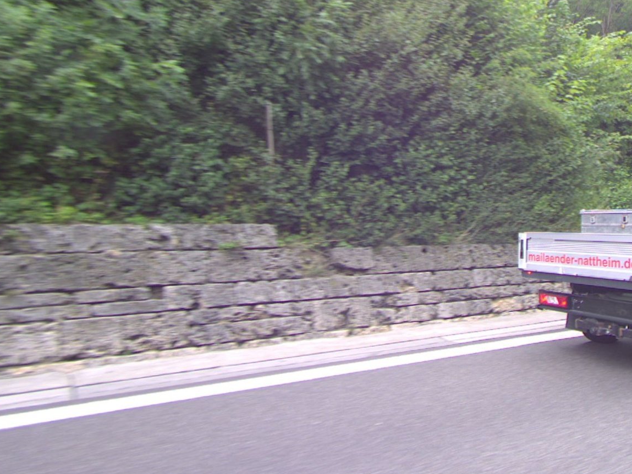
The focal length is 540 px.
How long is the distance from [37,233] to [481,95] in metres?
6.51

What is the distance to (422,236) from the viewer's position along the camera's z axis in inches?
306

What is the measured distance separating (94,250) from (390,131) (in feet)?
13.5

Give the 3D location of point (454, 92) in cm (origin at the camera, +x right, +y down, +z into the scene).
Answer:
(215, -215, 810)

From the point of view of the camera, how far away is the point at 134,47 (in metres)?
6.63

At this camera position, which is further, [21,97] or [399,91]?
[399,91]

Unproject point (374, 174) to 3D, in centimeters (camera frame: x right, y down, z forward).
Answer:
(87, -89, 792)

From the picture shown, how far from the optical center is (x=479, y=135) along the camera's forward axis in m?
8.32

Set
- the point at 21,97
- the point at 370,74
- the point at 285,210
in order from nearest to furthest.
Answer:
the point at 21,97 → the point at 285,210 → the point at 370,74

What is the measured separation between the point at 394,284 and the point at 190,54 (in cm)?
387

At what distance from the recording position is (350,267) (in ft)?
23.4

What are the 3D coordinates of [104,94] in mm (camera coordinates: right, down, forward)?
(-2312, -1527, 6255)

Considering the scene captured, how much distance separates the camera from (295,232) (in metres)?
7.08

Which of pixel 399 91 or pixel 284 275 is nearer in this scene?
pixel 284 275

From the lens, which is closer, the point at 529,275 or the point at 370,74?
the point at 529,275

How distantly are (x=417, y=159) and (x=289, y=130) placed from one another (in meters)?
1.91

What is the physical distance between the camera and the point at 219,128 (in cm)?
686

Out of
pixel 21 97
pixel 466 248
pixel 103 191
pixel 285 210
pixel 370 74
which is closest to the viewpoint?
pixel 466 248

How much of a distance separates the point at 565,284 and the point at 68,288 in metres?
4.70

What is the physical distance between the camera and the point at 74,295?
5843 mm

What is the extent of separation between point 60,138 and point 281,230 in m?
2.61

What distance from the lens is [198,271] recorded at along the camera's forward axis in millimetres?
6293

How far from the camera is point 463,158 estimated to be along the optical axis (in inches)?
320
